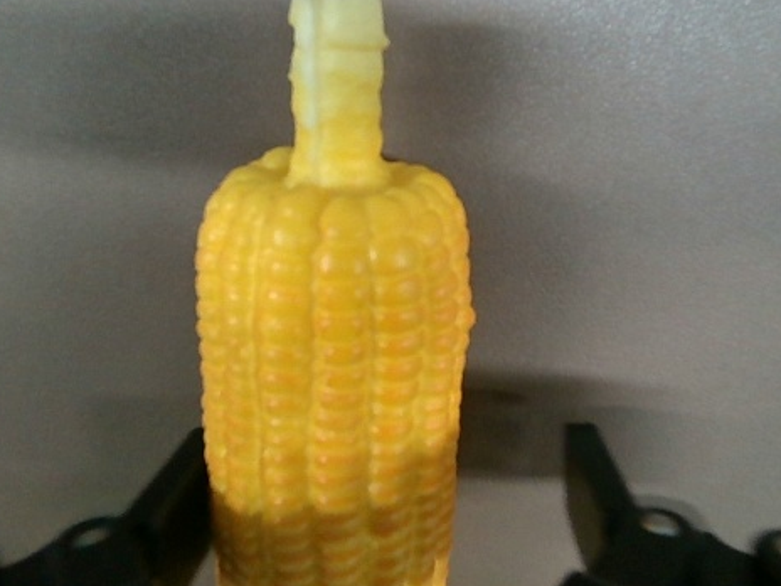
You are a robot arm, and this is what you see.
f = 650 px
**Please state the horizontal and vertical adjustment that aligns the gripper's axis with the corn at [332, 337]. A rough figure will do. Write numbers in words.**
One centimetre left; five centimetres up

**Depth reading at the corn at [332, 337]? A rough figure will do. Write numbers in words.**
Ten centimetres

